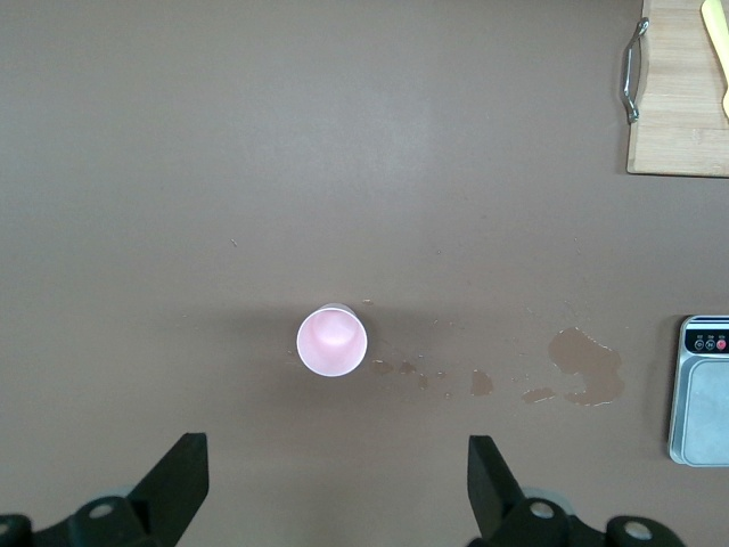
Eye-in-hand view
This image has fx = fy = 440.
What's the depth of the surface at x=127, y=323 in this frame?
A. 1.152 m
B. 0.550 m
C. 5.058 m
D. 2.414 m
B
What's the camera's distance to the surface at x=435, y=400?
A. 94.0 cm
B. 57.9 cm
B
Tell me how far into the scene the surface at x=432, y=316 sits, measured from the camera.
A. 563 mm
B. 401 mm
A
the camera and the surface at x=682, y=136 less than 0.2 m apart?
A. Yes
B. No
B
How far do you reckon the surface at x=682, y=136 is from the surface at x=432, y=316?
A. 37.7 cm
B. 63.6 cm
A
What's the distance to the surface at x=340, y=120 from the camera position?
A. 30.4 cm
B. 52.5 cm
B
